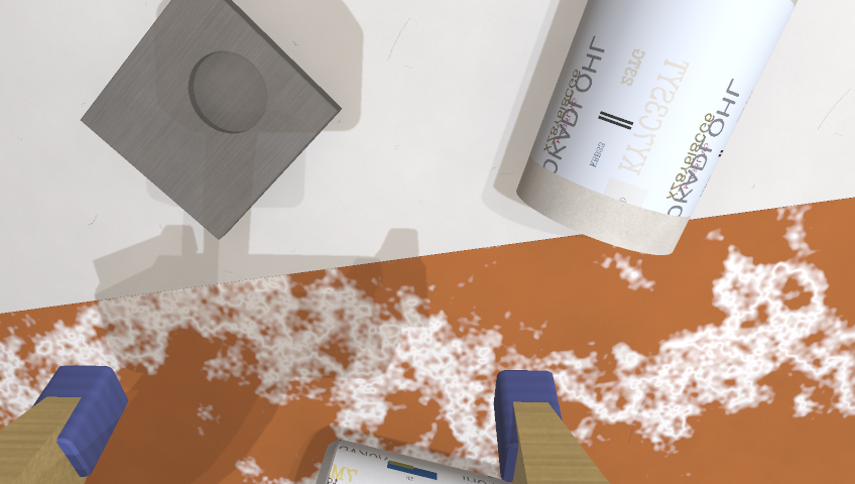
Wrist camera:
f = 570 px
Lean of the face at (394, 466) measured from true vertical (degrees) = 7
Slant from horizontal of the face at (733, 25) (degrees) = 9
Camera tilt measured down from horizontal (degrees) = 70
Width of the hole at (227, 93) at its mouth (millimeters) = 33
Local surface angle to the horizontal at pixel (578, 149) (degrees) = 43
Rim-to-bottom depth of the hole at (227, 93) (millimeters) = 5
